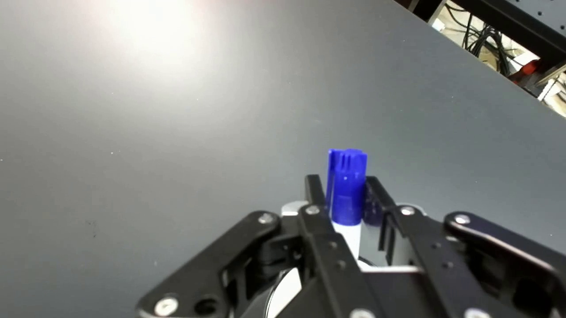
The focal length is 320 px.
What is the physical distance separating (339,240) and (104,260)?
28.2 centimetres

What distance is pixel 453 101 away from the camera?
1.164 feet

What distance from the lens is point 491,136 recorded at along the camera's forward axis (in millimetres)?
344

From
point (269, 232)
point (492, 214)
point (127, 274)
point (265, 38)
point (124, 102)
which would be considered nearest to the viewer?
point (269, 232)

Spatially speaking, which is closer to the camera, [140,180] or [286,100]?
[140,180]

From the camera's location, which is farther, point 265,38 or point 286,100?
point 265,38

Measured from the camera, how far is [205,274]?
92 millimetres

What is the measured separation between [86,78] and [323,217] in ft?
1.143

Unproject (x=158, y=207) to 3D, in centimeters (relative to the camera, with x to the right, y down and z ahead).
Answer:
(-12.3, 4.6, 31.7)

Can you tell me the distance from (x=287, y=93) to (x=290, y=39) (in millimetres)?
70

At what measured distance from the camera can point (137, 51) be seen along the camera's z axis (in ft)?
1.210

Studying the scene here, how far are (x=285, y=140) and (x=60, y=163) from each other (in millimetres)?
229

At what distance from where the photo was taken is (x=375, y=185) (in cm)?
15.4

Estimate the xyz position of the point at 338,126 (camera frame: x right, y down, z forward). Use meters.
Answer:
(0.057, -0.037, 0.345)

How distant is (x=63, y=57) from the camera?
36.5 centimetres

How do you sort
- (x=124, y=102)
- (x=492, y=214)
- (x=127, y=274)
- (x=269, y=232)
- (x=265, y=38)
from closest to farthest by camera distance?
(x=269, y=232)
(x=127, y=274)
(x=492, y=214)
(x=124, y=102)
(x=265, y=38)

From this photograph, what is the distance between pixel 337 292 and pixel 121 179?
0.996 feet

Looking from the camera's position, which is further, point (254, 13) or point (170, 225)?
point (254, 13)

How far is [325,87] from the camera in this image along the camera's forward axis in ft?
1.174

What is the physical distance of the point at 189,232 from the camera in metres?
0.310

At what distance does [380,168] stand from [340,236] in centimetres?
24.3

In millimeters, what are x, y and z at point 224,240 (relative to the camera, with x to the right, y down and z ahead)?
(-20, 26, 108)

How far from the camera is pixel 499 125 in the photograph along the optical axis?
347 mm
